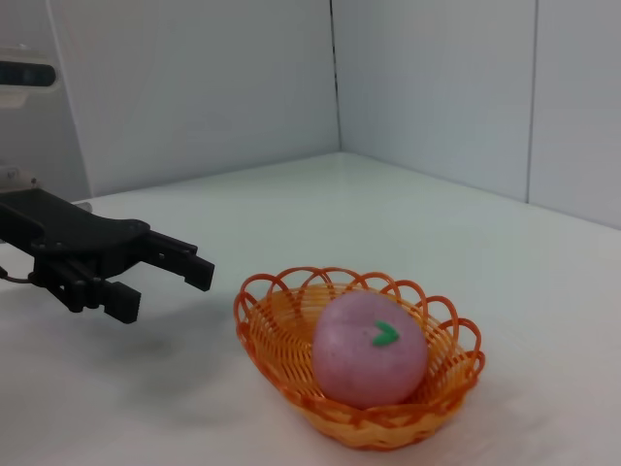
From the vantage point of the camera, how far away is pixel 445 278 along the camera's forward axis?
0.483 metres

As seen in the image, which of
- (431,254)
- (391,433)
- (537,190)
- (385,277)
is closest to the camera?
(391,433)

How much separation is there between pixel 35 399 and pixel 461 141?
53.8 cm

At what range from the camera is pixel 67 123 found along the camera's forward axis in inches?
31.24

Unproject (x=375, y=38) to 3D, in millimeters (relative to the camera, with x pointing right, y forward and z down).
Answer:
(82, 821, -273)

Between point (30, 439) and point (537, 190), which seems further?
point (537, 190)

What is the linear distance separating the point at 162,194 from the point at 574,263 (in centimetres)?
53.4

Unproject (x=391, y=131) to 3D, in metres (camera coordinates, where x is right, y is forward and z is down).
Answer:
(0.107, 0.840, -0.147)

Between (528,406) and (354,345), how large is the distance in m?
0.102

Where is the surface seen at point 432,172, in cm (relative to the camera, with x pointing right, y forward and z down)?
(15.3, 77.8, -8.2)

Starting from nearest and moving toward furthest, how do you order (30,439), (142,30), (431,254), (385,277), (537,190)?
(30,439), (385,277), (431,254), (537,190), (142,30)

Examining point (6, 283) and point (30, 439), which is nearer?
point (30, 439)

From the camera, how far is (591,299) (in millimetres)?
430

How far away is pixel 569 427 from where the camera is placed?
305 mm

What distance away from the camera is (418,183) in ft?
2.485

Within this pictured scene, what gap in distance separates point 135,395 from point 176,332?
2.97 inches

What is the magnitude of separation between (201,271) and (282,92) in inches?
22.38

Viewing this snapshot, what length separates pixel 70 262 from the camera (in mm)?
347

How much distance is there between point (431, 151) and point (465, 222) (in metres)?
0.193

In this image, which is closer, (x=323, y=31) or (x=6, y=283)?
(x=6, y=283)

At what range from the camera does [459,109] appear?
2.314ft

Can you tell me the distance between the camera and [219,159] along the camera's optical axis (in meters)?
0.888

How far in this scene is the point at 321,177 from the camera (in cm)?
83.0
